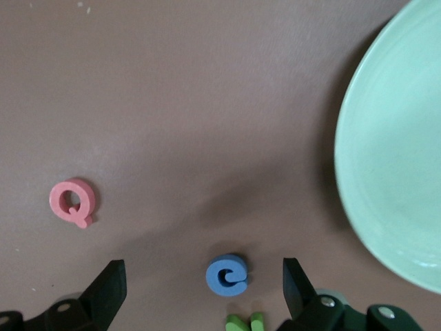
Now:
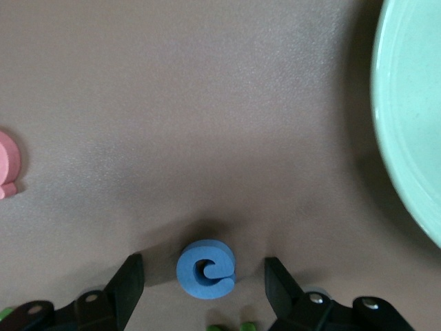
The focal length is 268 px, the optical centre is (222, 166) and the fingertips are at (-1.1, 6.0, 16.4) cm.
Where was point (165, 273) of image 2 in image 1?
[198, 278]
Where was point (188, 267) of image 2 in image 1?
[214, 274]
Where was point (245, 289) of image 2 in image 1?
[255, 289]
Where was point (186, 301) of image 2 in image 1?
[212, 297]
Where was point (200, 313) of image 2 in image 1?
[222, 305]
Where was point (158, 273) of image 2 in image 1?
[192, 278]
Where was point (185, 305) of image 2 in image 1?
[211, 300]
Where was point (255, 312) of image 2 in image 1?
[262, 305]
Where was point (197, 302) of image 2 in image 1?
[220, 298]
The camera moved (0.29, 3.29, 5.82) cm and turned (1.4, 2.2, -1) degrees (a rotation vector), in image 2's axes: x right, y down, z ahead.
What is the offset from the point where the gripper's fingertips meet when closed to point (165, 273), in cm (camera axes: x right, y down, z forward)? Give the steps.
Match in image 1: (198, 278)
Lens distortion: small
With the camera's turn undone = (198, 278) rotated by (-1.4, -2.2, 1) degrees = (185, 286)
Parallax in x = 185 - 165 = 20 px
Pixels from centre = 185 - 222 = -37 px
Depth = (focal length * move right - pixels from centre * move ahead) / parallax = (268 * 0.29 - (-37) * 5.82) / 20 = (77.72 - (-215.34)) / 20 = 293.06 / 20 = 14.7 cm
Right of the camera = (x - centre x) * depth / focal length = (165 - 222) * 14.7 / 268 = -3.1 cm
Down from the camera = (y - centre y) * depth / focal length = (273 - 166) * 14.7 / 268 = 5.9 cm
From the fingertips = (right, down, depth) - fingertips = (-3.1, 5.9, 14.7) - (-1.1, 6.0, 16.4) = (-2.0, -0.1, -1.7) cm
Would the fingertips close on that exact spot? maybe
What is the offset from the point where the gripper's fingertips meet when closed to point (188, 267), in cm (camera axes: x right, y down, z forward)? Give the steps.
Match in image 1: (214, 274)
Lens distortion: small
With the camera's turn undone = (214, 274) rotated by (-1.4, -2.2, 1) degrees = (202, 282)
Parallax in y = 282 - 267 = 15 px
Pixels from centre = 282 - 166 = 116 px
Depth = (focal length * move down - pixels from centre * move ahead) / parallax = (268 * 3.29 - 116 * 5.82) / 15 = (881.72 - 675.12) / 15 = 206.6 / 15 = 13.8 cm
Right of the camera = (x - centre x) * depth / focal length = (188 - 222) * 13.8 / 268 = -1.8 cm
Down from the camera = (y - centre y) * depth / focal length = (267 - 166) * 13.8 / 268 = 5.2 cm
From the fingertips = (right, down, depth) - fingertips = (-1.8, 5.2, 13.8) - (-1.1, 6.0, 16.4) = (-0.7, -0.8, -2.6) cm
Would the fingertips close on that exact spot? maybe
